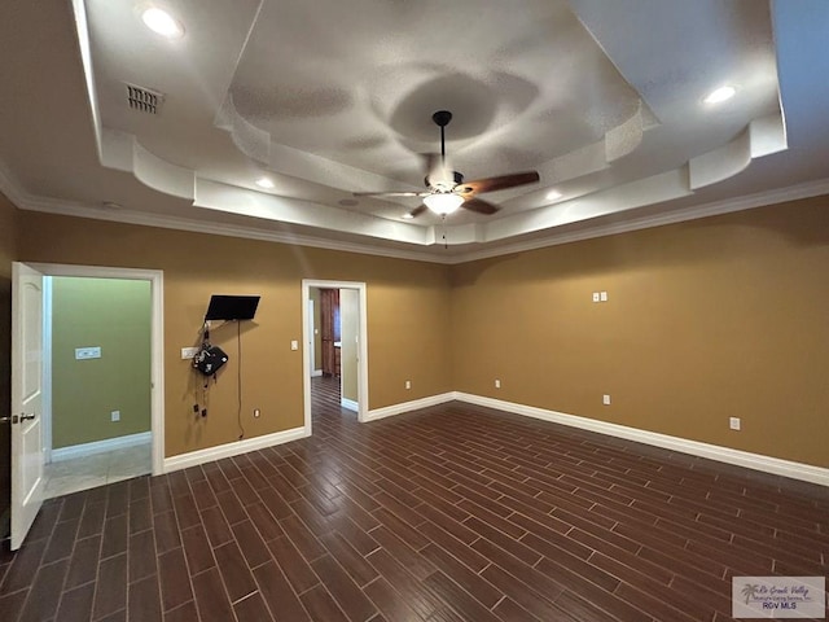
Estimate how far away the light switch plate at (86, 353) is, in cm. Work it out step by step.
Edge pixels: (75, 354), (101, 352)
True size ~ 33.7 cm
Apparent size = sqrt((101 - 75)**2 + (354 - 352)**2) = 26 px
Focal length ~ 350 px
Distance from the camera = focal length * true size / apparent size = 350 * 33.7 / 26 = 453.7 cm
